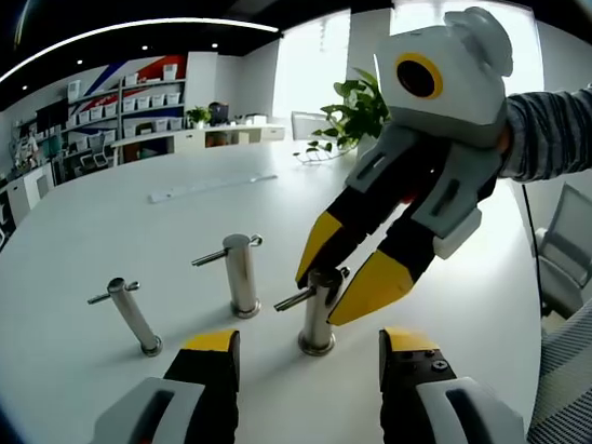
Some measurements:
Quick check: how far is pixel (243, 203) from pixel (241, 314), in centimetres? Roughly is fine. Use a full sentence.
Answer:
Measured point to point, pixel (243, 203) and pixel (241, 314) are 24cm apart.
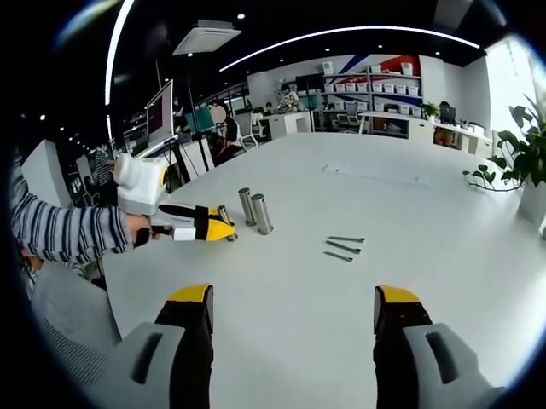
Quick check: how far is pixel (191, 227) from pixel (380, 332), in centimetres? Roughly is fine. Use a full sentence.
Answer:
Measured point to point, pixel (191, 227) and pixel (380, 332) are 23cm apart.
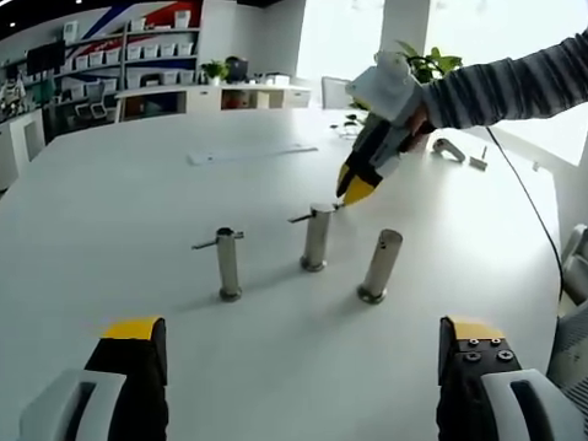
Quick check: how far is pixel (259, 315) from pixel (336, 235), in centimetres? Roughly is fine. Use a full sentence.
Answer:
Measured point to point, pixel (259, 315) and pixel (336, 235) are 14cm apart.
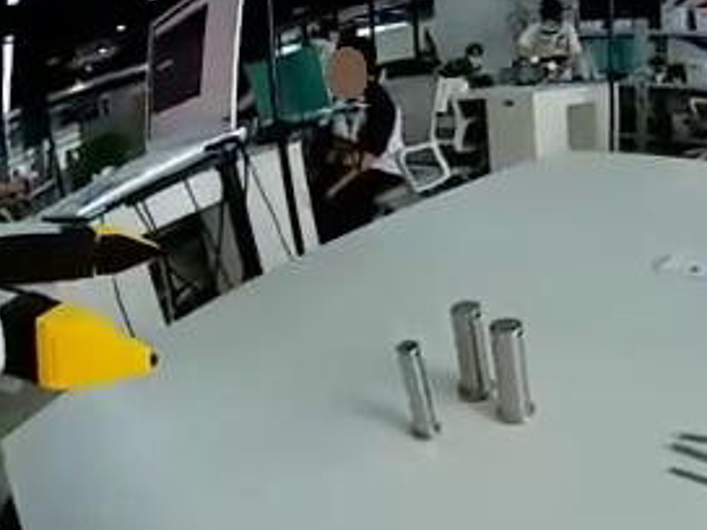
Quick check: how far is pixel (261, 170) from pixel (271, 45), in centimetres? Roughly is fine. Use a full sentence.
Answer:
Measured point to point, pixel (261, 170) and pixel (271, 45) are 51cm apart.
